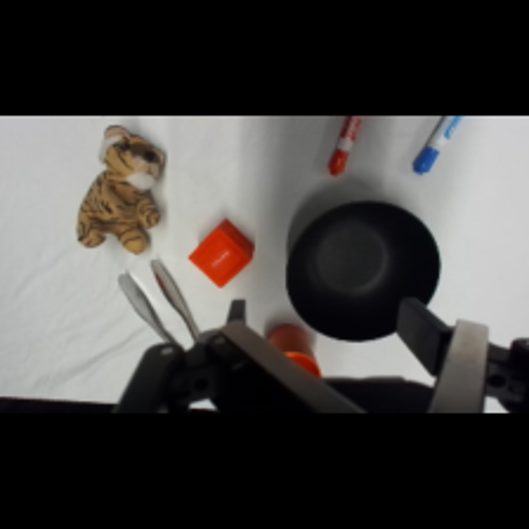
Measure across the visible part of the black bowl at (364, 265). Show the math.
Real size ≈ 17.4 cm
Opposite edges: (309, 323), (414, 218)
Size in pixels = √((414 - 309)² + (323 - 218)²) = 148 px
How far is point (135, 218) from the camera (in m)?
0.363
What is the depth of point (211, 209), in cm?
37.7
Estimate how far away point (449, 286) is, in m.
0.400
